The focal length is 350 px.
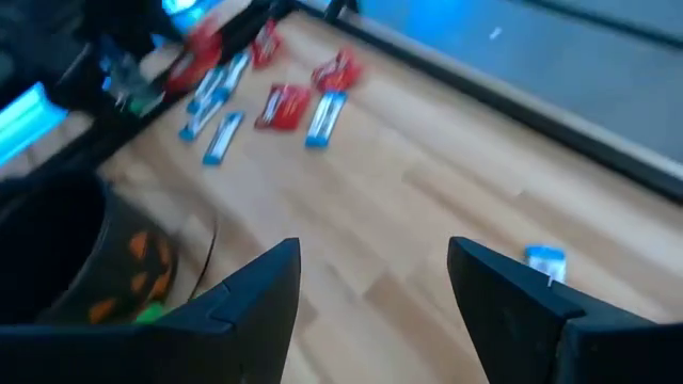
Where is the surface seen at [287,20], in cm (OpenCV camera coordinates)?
(-11.2, -31.9, 63.8)

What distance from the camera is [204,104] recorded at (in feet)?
1.866

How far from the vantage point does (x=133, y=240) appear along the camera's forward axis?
0.348 meters

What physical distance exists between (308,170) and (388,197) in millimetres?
118

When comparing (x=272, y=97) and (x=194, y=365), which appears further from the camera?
(x=272, y=97)

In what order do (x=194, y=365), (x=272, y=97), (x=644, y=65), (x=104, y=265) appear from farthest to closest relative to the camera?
(x=644, y=65) → (x=272, y=97) → (x=104, y=265) → (x=194, y=365)

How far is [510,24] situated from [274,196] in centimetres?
152.2

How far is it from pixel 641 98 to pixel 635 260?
118.5 cm

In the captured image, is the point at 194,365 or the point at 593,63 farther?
the point at 593,63

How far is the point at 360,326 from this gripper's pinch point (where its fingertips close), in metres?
0.271

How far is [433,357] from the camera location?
1.063 ft

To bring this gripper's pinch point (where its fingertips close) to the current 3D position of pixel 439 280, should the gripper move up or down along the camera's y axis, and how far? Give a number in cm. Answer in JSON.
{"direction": "down", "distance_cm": 7.1}

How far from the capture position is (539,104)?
0.411 meters

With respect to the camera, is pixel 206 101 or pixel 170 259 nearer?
pixel 170 259

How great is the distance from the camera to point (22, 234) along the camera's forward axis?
390mm

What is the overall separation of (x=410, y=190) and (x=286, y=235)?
0.160 metres

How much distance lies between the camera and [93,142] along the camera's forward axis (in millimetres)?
577

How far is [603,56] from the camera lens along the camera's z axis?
1.319 metres

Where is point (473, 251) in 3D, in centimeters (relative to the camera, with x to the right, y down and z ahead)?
(3.4, 1.6, 9.3)

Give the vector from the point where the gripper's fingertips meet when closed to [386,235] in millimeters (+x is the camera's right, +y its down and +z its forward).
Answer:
(34, 29, 284)

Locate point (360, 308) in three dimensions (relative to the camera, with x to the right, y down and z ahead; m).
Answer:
(0.013, 0.121, 0.361)

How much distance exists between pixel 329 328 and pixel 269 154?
10.02 inches

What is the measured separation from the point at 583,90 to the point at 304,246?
130.3 cm

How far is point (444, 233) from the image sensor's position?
0.379 m

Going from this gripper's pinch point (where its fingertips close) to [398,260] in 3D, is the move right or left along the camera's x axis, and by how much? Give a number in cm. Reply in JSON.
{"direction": "right", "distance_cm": 4.5}

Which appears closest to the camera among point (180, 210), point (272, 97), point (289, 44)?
point (180, 210)

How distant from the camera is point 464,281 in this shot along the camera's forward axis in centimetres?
9.4
